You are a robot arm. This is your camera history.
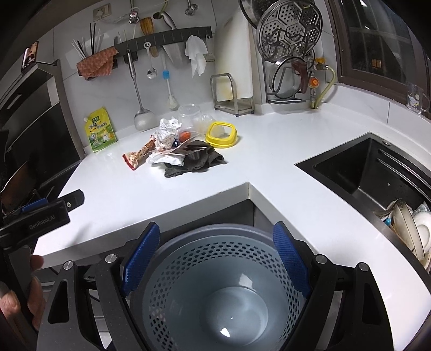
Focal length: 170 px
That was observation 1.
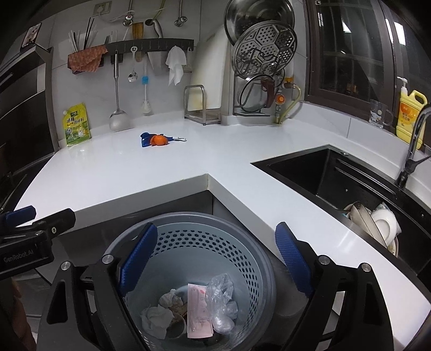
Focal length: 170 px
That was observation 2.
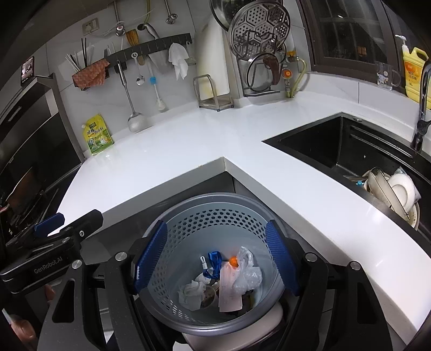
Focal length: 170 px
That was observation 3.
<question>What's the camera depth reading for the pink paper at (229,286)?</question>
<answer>36.0 centimetres</answer>
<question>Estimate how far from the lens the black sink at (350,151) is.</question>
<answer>44.4 centimetres</answer>
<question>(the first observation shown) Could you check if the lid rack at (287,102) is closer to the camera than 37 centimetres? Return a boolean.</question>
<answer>False</answer>
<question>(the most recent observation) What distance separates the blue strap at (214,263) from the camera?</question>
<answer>43.3 centimetres</answer>
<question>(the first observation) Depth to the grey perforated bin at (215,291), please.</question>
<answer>36.8 centimetres</answer>
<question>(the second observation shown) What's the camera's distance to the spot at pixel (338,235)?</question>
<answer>16.6 centimetres</answer>
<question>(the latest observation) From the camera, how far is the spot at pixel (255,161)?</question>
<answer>28.7 centimetres</answer>
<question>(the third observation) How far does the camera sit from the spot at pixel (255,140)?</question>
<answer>35.8 centimetres</answer>
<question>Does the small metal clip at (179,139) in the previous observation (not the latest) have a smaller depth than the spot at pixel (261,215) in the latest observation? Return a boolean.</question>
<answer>False</answer>
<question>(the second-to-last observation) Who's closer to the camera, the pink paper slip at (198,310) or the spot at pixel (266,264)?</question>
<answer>The spot at pixel (266,264)</answer>
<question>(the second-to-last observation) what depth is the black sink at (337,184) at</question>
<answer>48.6 centimetres</answer>
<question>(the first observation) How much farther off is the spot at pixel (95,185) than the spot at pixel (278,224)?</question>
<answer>22.2 centimetres</answer>
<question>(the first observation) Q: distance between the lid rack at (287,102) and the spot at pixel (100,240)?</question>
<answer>65.1 centimetres</answer>
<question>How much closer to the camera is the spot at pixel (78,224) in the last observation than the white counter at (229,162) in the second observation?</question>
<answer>23.7 centimetres</answer>
